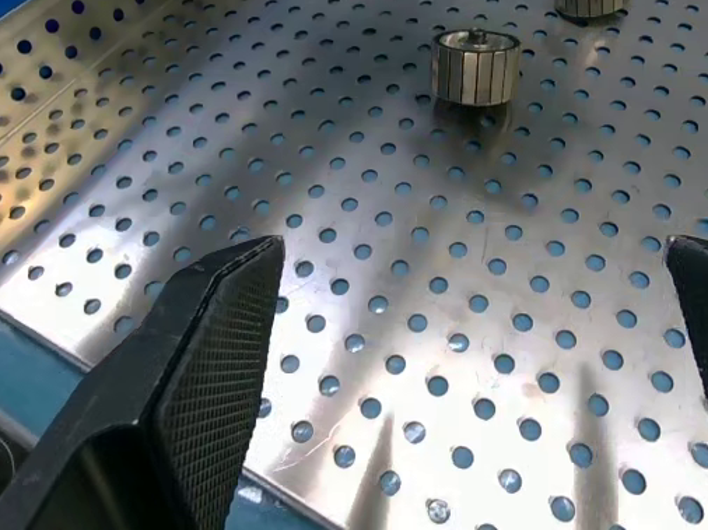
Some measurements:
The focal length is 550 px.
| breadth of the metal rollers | 3.5cm |
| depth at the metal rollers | 21.1cm |
